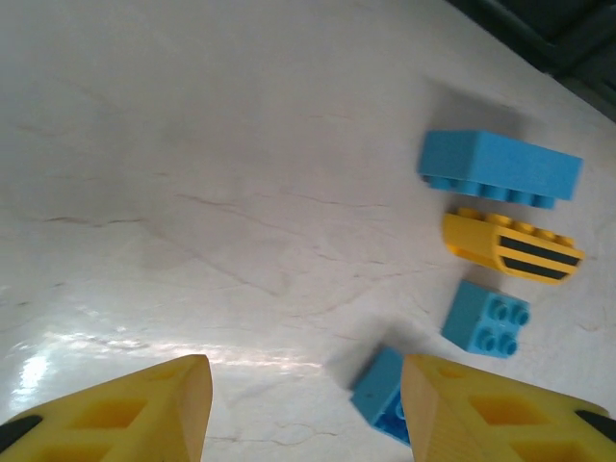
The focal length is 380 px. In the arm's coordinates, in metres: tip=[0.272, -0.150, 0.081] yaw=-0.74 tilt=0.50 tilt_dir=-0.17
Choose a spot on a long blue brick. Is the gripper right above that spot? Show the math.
Long blue brick: pixel (499, 168)
Spot straight below the gripper: (237, 293)
Gap right in the picture ≈ 0.096 m
Gap up in the picture ≈ 0.048 m
Picture right, in the arm's axes = (cos(yaw), sin(yaw)) = (cos(-0.74), sin(-0.74)) = (0.738, -0.674)
Picture up, in the arm's axes = (-sin(yaw), cos(yaw)) = (0.674, 0.738)
Move = gap right × picture right + gap up × picture up = 0.096 × (0.738, -0.674) + 0.048 × (0.674, 0.738) = (0.103, -0.029) m
New position = tip + move = (0.272, -0.150) + (0.103, -0.029) = (0.375, -0.179) m
Distance to move = √(0.103² + (-0.029)²) = 0.107 m
Lined up (within 0.02 m)? 0.107 ≥ 0.02, so no
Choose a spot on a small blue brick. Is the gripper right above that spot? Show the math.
Small blue brick: pixel (486, 320)
Spot straight below the gripper: (237, 293)
Gap right in the picture ≈ 0.116 m
Gap up in the picture ≈ -0.024 m
Picture right, in the arm's axes = (cos(yaw), sin(yaw)) = (cos(-0.74), sin(-0.74)) = (0.738, -0.674)
Picture up, in the arm's axes = (-sin(yaw), cos(yaw)) = (0.674, 0.738)
Move = gap right × picture right + gap up × picture up = 0.116 × (0.738, -0.674) + (-0.024) × (0.674, 0.738) = (0.069, -0.096) m
New position = tip + move = (0.272, -0.150) + (0.069, -0.096) = (0.341, -0.246) m
Distance to move = √(0.069² + (-0.096)²) = 0.118 m
Lined up (within 0.02 m)? 0.118 ≥ 0.02, so no
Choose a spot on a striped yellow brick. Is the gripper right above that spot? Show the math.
Striped yellow brick: pixel (513, 247)
Spot straight below the gripper: (237, 293)
Gap right in the picture ≈ 0.110 m
Gap up in the picture ≈ 0.015 m
Picture right, in the arm's axes = (cos(yaw), sin(yaw)) = (cos(-0.74), sin(-0.74)) = (0.738, -0.674)
Picture up, in the arm's axes = (-sin(yaw), cos(yaw)) = (0.674, 0.738)
Move = gap right × picture right + gap up × picture up = 0.110 × (0.738, -0.674) + 0.015 × (0.674, 0.738) = (0.091, -0.063) m
New position = tip + move = (0.272, -0.150) + (0.091, -0.063) = (0.363, -0.213) m
Distance to move = √(0.091² + (-0.063)²) = 0.111 m
Lined up (within 0.02 m)? 0.111 ≥ 0.02, so no
